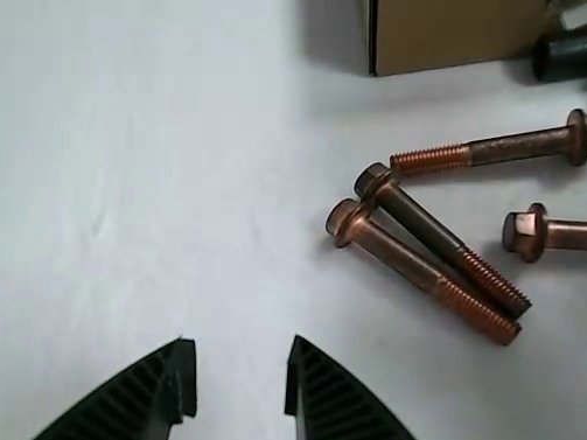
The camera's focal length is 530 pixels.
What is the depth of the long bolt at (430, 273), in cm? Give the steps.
True span ~ 7.3 cm
Opposite edges: (332, 213), (519, 327)
Span in pixels = sqrt((519 - 332)**2 + (327 - 213)**2) = 219 px
Distance = focal length * true span / span in pixels = 530 * 7.3 / 219 = 17.7 cm
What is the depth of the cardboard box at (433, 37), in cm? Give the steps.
True span ~ 6.9 cm
Opposite edges: (368, 37), (537, 37)
Span in pixels = 537 - 368 = 169 px
Distance = focal length * true span / span in pixels = 530 * 6.9 / 169 = 21.6 cm
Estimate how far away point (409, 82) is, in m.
0.236
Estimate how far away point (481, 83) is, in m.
0.226
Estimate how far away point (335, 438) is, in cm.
9.6
